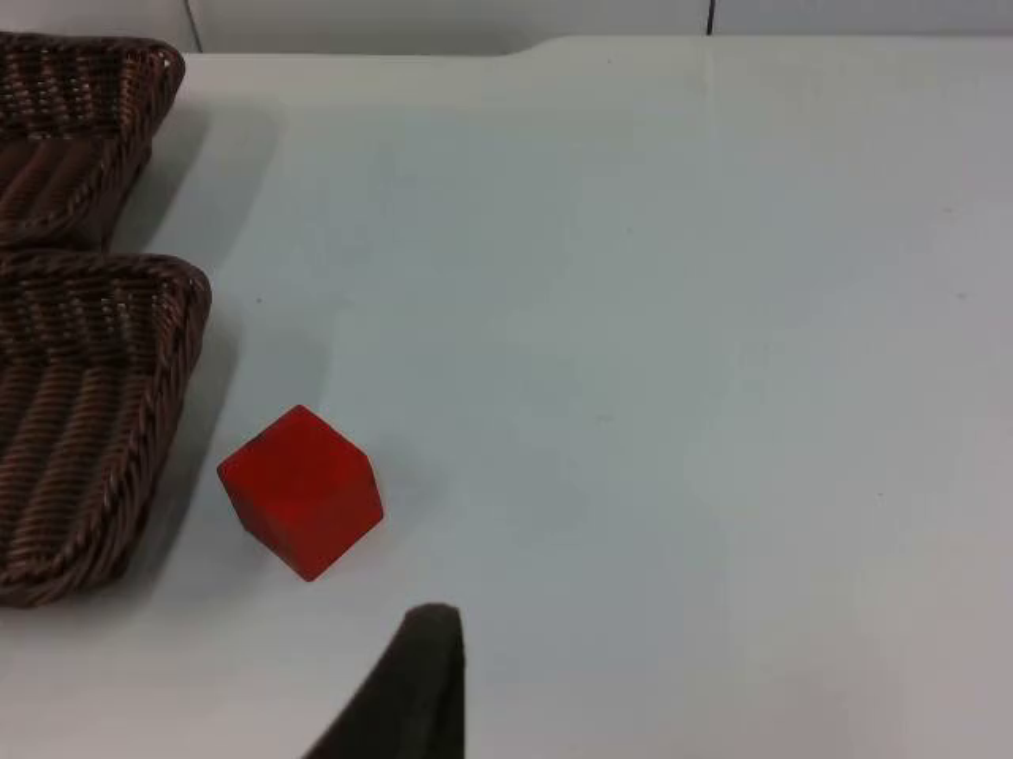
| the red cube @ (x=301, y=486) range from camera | 41.3 cm |
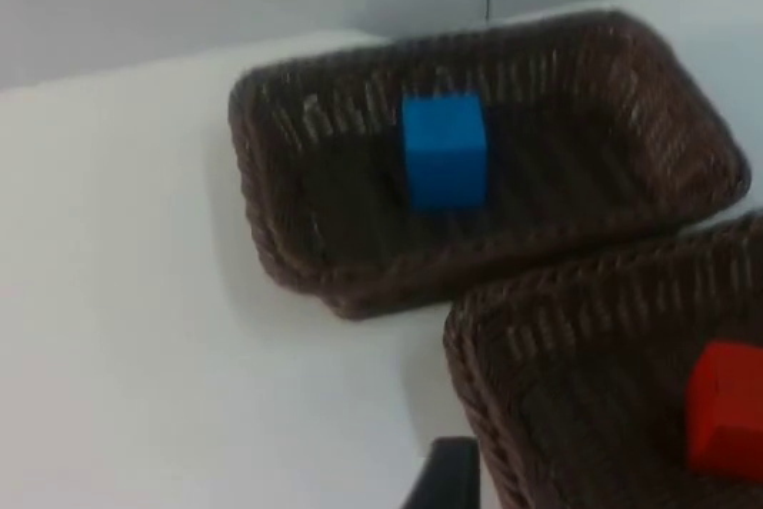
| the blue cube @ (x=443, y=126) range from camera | 53.6 cm |
